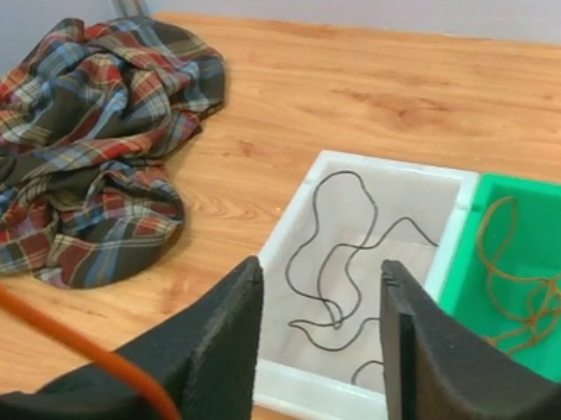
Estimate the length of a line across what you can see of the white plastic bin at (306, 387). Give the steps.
Real size ~ 18.2 cm
Opposite edges: (301, 417), (388, 161)
Size in the image = sqrt((388 - 301)**2 + (417 - 161)**2) = 270 px
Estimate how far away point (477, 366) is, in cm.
8.3
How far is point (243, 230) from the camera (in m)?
0.52
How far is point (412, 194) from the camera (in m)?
0.43
